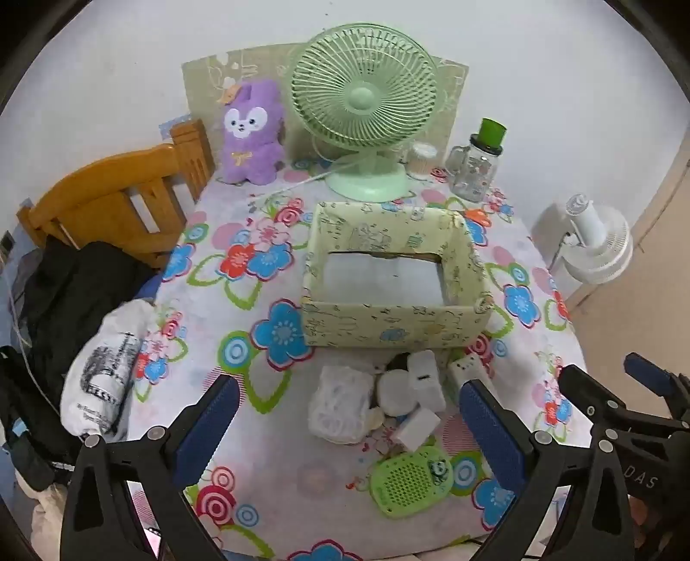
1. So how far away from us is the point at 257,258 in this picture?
approximately 38.7 centimeters
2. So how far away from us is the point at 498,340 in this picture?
approximately 33.6 centimeters
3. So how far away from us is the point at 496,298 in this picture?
approximately 37.4 centimeters
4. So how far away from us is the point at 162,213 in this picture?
approximately 58.3 centimeters
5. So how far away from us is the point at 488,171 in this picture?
approximately 43.5 centimeters
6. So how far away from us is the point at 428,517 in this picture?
approximately 21.4 centimeters
